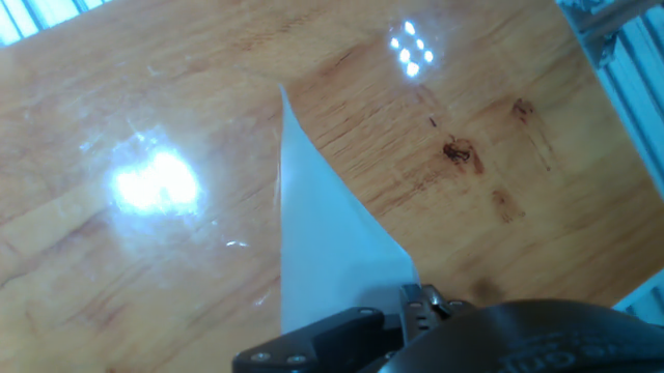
Operator: The spot at (601, 211) or the spot at (89, 275): which one is farther away from the camera?
A. the spot at (89, 275)
B. the spot at (601, 211)
Robot: B. the spot at (601, 211)
Operator: Of the spot at (611, 80) and the spot at (228, 62), is the latter farther from the camera?
A. No
B. Yes
Robot: A. No
Operator: What's the camera depth reading for the spot at (309, 131)?
A. 53.9 centimeters
B. 112.1 centimeters
Robot: A. 53.9 centimeters
Operator: How far is the spot at (304, 121) from where the picture was taken?
A. 53.9 centimeters
B. 115.1 centimeters
C. 25.2 centimeters
Robot: A. 53.9 centimeters
Operator: How far from the spot at (611, 80) is the spot at (228, 62)?
A. 23.7 centimeters
B. 102.3 centimeters
C. 11.4 centimeters
D. 49.2 centimeters
Robot: D. 49.2 centimeters
Operator: Could you estimate how far the spot at (608, 111) is from the camera?
A. 16.4 centimeters
B. 31.8 centimeters
C. 61.6 centimeters
D. 8.5 centimeters
Robot: C. 61.6 centimeters
Operator: What's the spatial distance between the spot at (608, 111) and the spot at (601, 211)?
A. 9.1 centimeters
B. 13.3 centimeters
C. 19.4 centimeters
D. 28.5 centimeters
Robot: B. 13.3 centimeters
